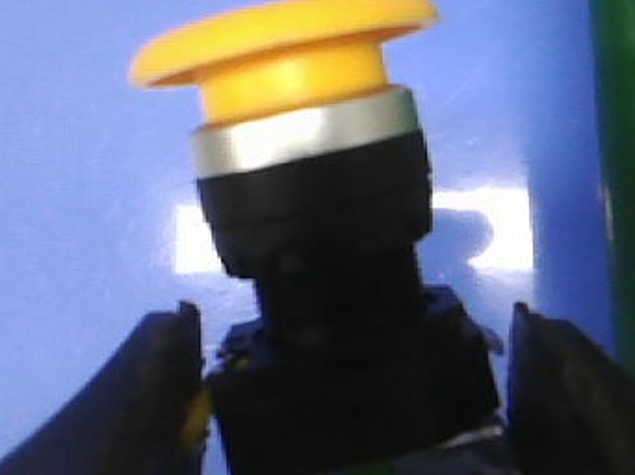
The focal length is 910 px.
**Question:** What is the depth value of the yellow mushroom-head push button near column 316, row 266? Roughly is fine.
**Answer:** 0.11 meters

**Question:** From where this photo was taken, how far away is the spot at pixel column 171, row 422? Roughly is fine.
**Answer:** 0.11 meters

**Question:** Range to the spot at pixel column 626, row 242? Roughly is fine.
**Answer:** 0.16 meters

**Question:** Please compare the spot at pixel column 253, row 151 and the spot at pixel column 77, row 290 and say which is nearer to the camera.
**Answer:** the spot at pixel column 253, row 151

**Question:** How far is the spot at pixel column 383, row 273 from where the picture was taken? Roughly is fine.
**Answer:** 0.11 meters

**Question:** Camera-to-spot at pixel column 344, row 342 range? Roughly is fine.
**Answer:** 0.11 meters

